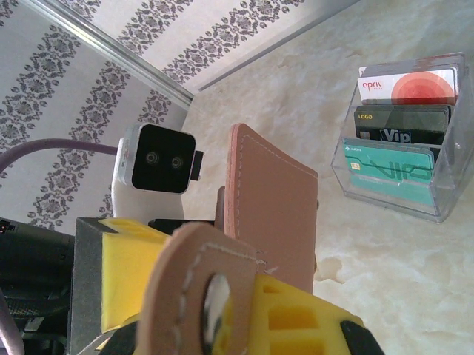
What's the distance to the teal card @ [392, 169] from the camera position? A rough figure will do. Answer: 27 cm
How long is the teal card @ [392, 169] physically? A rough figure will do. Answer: 8 cm
